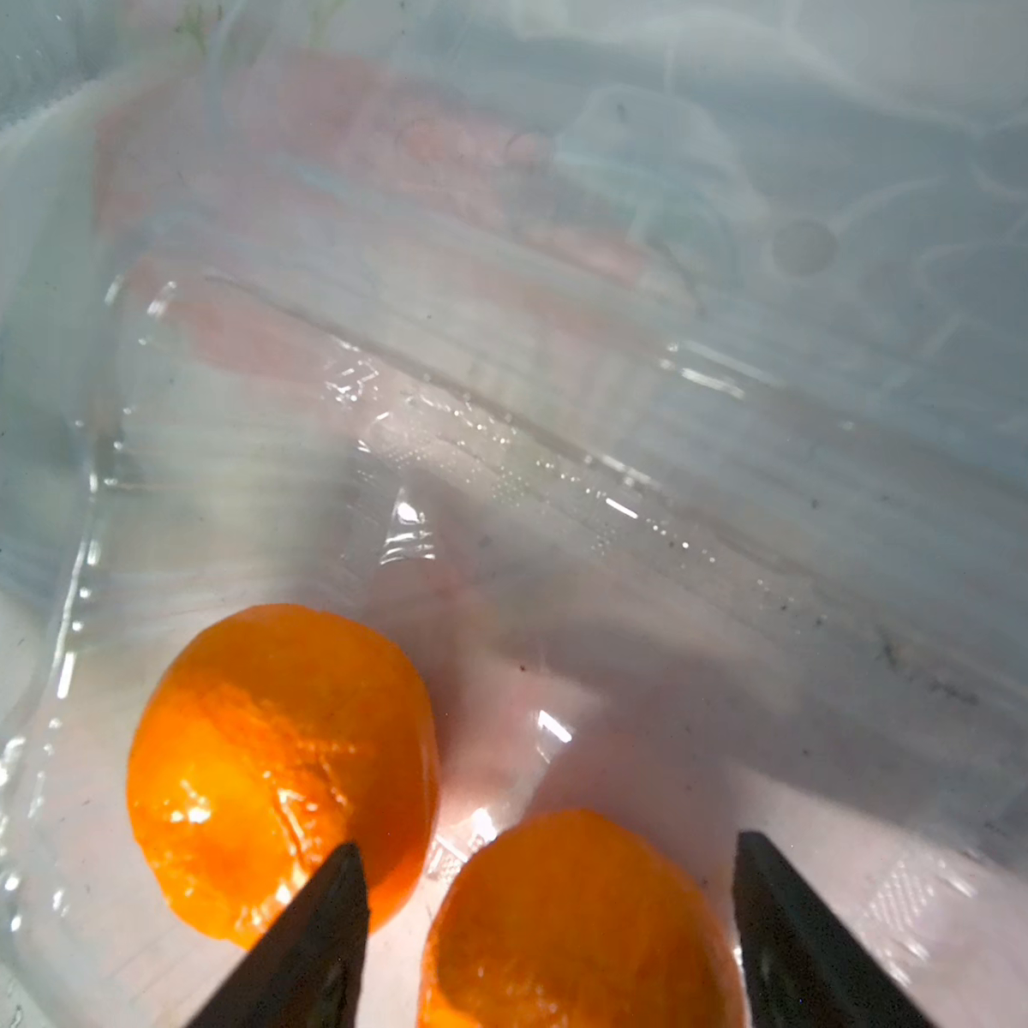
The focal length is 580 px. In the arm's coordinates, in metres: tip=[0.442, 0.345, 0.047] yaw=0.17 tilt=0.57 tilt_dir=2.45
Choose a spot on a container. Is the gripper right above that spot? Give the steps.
Container: at (625, 351)
Where the gripper would land: (591, 778)
Offset right in the image ≈ 0.007 m
Offset up in the image ≈ 0.083 m
Image right, in the arm's axes = (cos(yaw), sin(yaw)) = (cos(0.17), sin(0.17)) = (0.986, 0.169)
Image up, in the arm's axes = (-sin(yaw), cos(yaw)) = (-0.169, 0.986)
Move = offset right × image right + offset up × image up = 0.007 × (0.986, 0.169) + 0.083 × (-0.169, 0.986) = (-0.007, 0.083) m
Target = tip + move = (0.442, 0.345) + (-0.007, 0.083) = (0.435, 0.428) m
Distance to move = √((-0.007)² + 0.083²) = 0.083 m
Lined up (within 0.02 m)? 0.083 ≥ 0.02, so no
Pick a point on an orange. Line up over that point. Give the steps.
Orange: at (283, 747)
Where the gripper would land: (591, 778)
Offset right in the image ≈ -0.044 m
Offset up in the image ≈ 0.015 m
Image right, in the arm's axes = (cos(yaw), sin(yaw)) = (cos(0.17), sin(0.17)) = (0.986, 0.169)
Image up, in the arm's axes = (-sin(yaw), cos(yaw)) = (-0.169, 0.986)
Move = offset right × image right + offset up × image up = -0.044 × (0.986, 0.169) + 0.015 × (-0.169, 0.986) = (-0.046, 0.007) m
Target = tip + move = (0.442, 0.345) + (-0.046, 0.007) = (0.396, 0.352) m
Distance to move = √((-0.046)² + 0.007²) = 0.047 m
Already lined up (within 0.02 m)? 0.047 ≥ 0.02, so no
